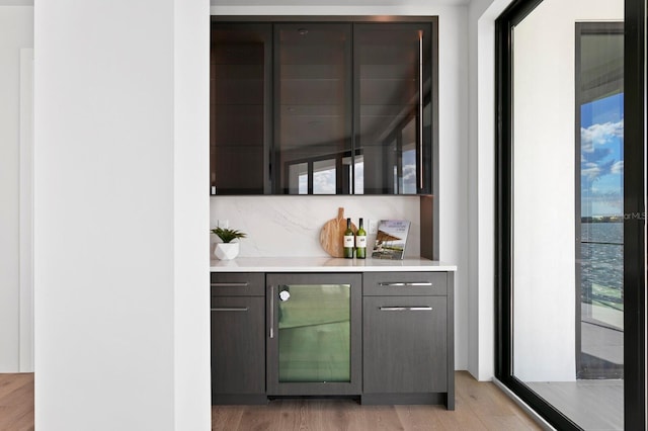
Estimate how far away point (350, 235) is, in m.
3.33
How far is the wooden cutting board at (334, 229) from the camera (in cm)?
347.3
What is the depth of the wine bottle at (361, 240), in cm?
334.6
